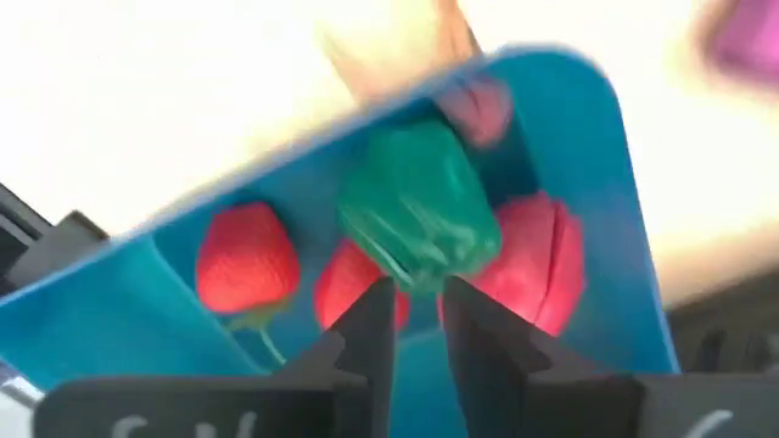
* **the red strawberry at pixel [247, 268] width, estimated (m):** 0.036
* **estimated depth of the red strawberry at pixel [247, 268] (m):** 0.146
